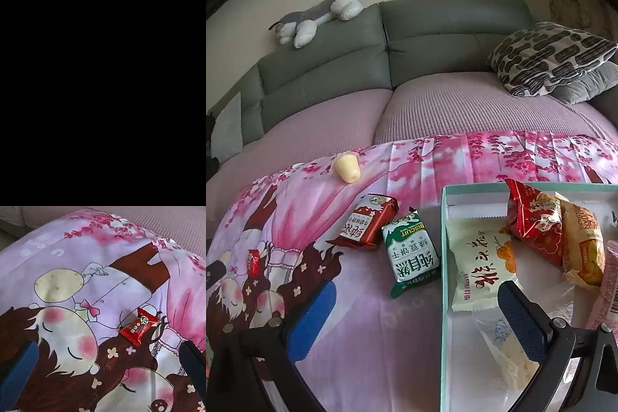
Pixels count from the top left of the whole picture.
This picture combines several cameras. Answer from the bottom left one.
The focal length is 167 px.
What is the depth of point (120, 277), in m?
0.240
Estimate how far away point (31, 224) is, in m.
0.595
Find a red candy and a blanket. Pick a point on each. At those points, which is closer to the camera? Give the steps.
Red candy: at (138, 327), depth ≈ 19.0 cm
Blanket: at (6, 276), depth ≈ 22.2 cm
Compare the depths: 19.0 < 22.2
Answer: red candy
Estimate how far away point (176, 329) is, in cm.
20.7
